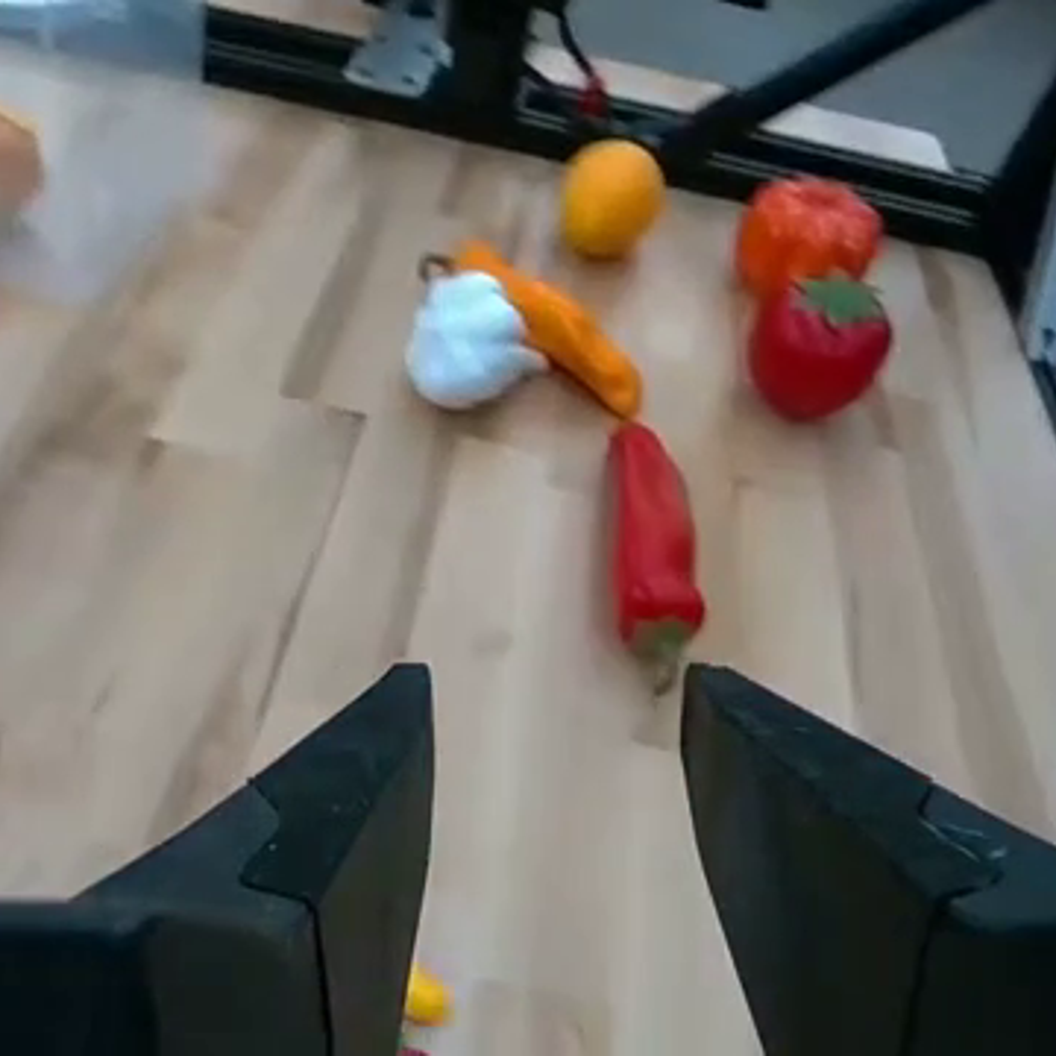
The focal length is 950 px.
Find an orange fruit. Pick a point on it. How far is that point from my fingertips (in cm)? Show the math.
Where the fingertips would meet: pixel (563, 703), depth ≈ 11.0 cm
Orange fruit: pixel (605, 215), depth ≈ 53.1 cm
Ahead = object depth - fingertip depth = 53.1 - 11.0 = 42.1 cm
Right of the fingertips ≈ 6.3 cm
Down from the fingertips ≈ -19.9 cm
Straight-line distance = √(ahead² + right² + down²) = √(42.1² + 6.3² + (-19.9)²) = 47.0 cm
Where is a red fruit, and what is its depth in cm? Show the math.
Location: (822, 324)
Edge pixels: (756, 381), (881, 311)
Size in the image = √((881 - 756)² + (381 - 311)²) = 143 px
Real size ≈ 6.6 cm
Distance = focal length × real size / size in the image = 950 × 6.6 / 143 = 43.8 cm
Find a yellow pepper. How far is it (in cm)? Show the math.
Location: (567, 335)
Edge pixels: (459, 246), (641, 394)
Size in the image = √((641 - 459)² + (394 - 246)²) = 235 px
Real size ≈ 11.9 cm
Distance = focal length × real size / size in the image = 950 × 11.9 / 235 = 48.1 cm
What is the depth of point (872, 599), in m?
0.416
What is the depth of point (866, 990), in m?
0.066
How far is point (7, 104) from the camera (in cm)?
37.8
